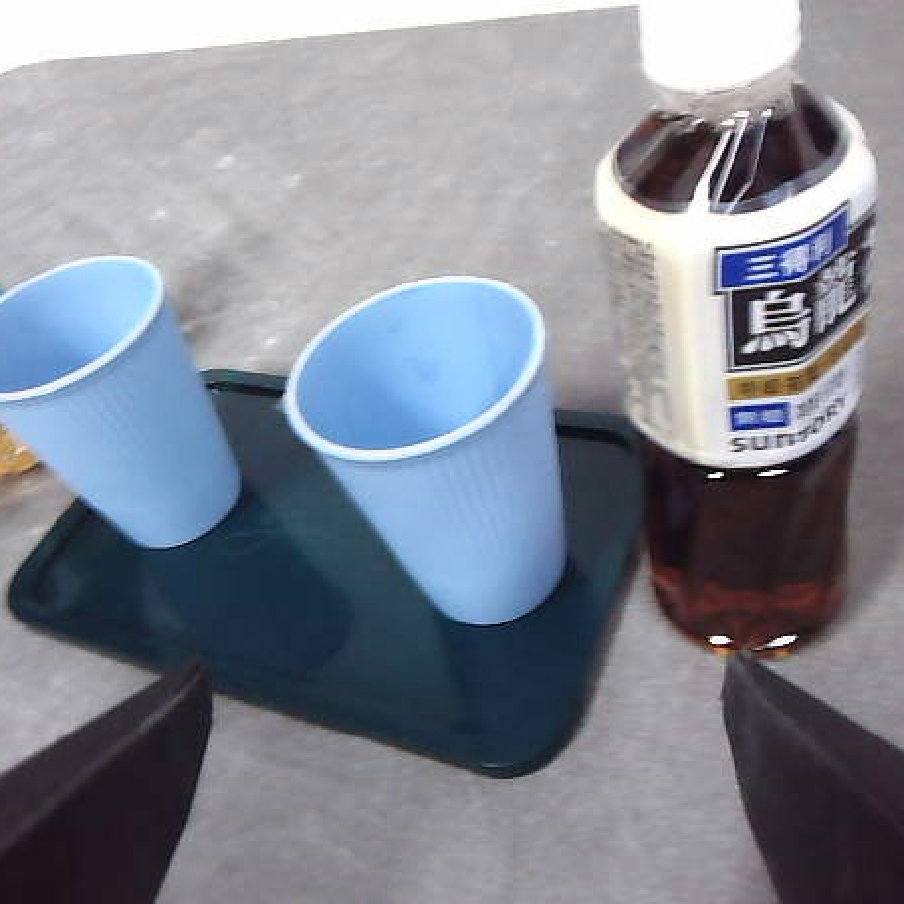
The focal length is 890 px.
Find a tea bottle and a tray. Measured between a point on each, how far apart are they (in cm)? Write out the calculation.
Tea bottle: pixel (738, 338), depth ≈ 20.0 cm
Tray: pixel (312, 615), depth ≈ 35.2 cm
Difference across the image ≈ 14.9 cm
Depth difference = 35.2 - 20.0 = 15.2 cm
Total distance = sqrt(difference across the image^2 + depth difference^2) = sqrt(14.9^2 + 15.2^2) = 21.3 cm
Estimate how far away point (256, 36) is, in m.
0.779
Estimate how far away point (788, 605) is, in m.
0.279
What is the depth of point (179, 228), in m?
0.596
